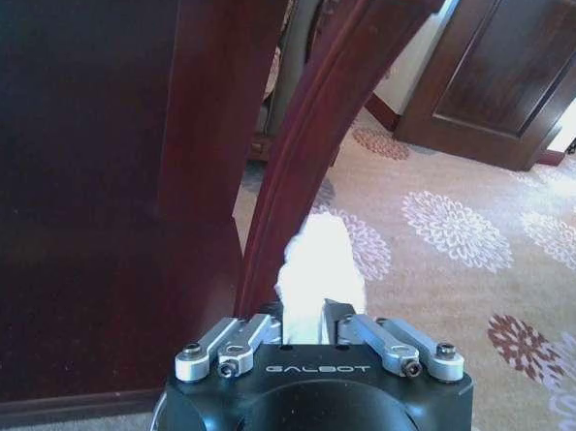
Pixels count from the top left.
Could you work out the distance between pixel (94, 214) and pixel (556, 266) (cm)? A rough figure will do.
153cm
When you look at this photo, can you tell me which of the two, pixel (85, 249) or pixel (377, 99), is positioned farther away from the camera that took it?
Pixel (377, 99)
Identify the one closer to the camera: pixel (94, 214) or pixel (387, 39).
Pixel (387, 39)
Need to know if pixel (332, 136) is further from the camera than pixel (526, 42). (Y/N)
N
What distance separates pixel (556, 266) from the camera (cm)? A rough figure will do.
139cm
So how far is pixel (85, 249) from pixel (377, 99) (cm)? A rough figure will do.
176cm
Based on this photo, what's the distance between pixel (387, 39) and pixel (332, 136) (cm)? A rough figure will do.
12cm
